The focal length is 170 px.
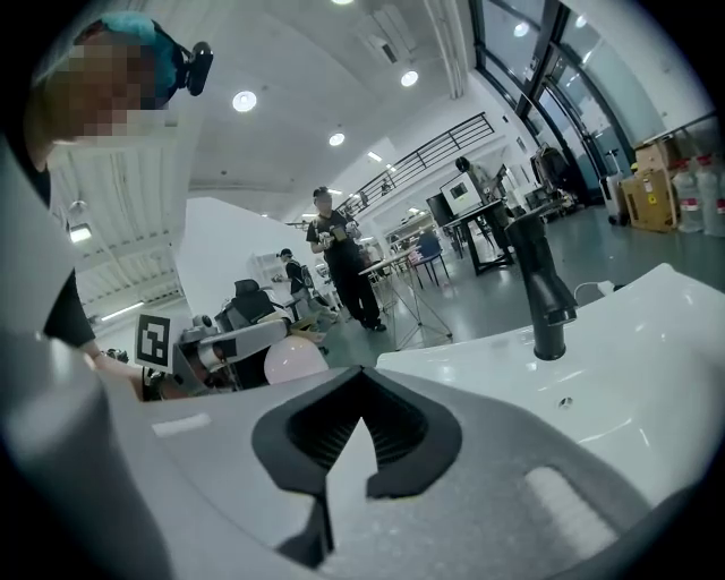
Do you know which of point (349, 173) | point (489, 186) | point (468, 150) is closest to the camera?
point (489, 186)

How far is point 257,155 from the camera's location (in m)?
4.125

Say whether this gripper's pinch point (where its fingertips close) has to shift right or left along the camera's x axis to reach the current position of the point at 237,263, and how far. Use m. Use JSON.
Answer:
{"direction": "left", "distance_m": 2.283}

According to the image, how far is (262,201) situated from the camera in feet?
20.397

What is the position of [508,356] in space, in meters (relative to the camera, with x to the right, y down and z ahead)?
(0.198, 0.098, 0.184)

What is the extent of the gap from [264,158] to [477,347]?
680.2 cm

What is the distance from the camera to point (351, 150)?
215.34 inches

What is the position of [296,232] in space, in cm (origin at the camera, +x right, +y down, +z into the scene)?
(-188.6, -146.2, 448.6)

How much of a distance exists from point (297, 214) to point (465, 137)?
7780 mm

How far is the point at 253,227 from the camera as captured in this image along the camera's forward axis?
3300 millimetres

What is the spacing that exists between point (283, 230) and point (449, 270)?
396.4cm

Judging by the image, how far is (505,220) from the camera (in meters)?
1.902

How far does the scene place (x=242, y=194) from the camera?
528.1 centimetres

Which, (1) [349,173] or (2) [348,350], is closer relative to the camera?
(2) [348,350]

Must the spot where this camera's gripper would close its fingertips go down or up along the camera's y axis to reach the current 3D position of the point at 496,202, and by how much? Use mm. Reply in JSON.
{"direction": "up", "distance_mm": 911}

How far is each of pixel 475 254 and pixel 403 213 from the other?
15.764ft

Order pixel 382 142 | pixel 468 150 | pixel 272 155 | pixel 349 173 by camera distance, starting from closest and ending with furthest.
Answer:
1. pixel 468 150
2. pixel 272 155
3. pixel 382 142
4. pixel 349 173

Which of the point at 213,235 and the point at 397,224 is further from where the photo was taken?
the point at 397,224

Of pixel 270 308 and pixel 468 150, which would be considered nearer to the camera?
pixel 270 308

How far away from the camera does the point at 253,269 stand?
114.25 inches

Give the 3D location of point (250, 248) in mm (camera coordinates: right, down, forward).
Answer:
(-2291, -741, 3072)

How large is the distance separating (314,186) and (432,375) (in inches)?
326.16

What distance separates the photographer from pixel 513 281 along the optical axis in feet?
4.173

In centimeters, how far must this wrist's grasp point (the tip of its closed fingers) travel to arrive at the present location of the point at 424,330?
139.2

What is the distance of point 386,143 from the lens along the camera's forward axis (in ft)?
16.442

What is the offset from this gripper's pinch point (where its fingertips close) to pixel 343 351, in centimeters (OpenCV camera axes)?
(-20.0, 63.3, 158.3)

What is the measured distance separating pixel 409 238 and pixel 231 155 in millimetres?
6611
